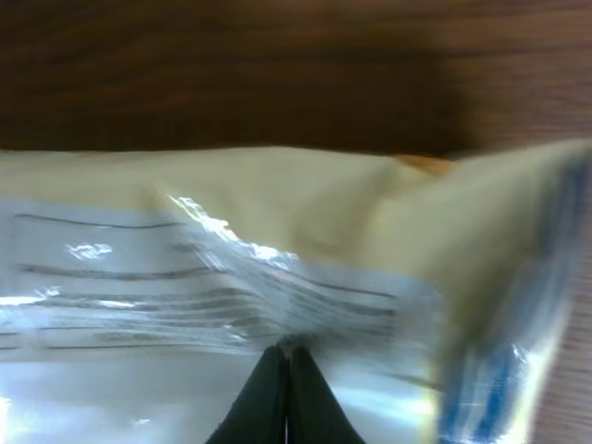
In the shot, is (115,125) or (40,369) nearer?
(115,125)

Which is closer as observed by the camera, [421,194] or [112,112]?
[421,194]

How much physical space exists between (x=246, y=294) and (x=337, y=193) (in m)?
0.04

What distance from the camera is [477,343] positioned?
0.283ft

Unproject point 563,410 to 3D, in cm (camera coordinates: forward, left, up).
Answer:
(8.6, -5.7, -4.0)

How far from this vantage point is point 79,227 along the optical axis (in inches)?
4.41

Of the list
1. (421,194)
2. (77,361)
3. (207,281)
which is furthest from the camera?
(77,361)

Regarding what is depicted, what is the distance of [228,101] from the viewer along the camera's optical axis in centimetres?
9.6

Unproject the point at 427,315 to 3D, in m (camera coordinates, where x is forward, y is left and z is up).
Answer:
(0.087, -0.028, -0.020)

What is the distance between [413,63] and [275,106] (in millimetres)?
31

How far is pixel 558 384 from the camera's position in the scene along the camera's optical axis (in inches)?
3.37

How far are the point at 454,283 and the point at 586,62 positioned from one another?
0.04 metres

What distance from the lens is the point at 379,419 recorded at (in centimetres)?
9.7

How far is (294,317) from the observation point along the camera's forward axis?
97mm

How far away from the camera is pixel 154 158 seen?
10.3 cm

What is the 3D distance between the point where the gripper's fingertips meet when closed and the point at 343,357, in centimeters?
1.4

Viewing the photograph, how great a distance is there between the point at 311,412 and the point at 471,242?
4.5cm

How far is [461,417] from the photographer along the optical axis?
9.2 cm

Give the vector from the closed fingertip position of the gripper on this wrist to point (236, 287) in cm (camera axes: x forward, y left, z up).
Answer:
(0.5, 1.2, 1.8)

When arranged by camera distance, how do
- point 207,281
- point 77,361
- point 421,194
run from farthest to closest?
point 77,361
point 207,281
point 421,194

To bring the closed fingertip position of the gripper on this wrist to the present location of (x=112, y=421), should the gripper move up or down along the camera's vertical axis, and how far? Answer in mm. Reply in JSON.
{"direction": "down", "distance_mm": 33}

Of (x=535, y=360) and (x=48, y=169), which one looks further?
(x=48, y=169)

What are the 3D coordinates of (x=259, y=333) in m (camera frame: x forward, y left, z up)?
(0.102, 0.009, -0.028)

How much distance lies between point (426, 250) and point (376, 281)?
0.041 ft

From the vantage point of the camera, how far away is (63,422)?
5.48 inches

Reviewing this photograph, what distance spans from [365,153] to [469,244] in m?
0.03

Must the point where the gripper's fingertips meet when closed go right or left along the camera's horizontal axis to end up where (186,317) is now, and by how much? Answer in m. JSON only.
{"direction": "left", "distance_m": 0.027}
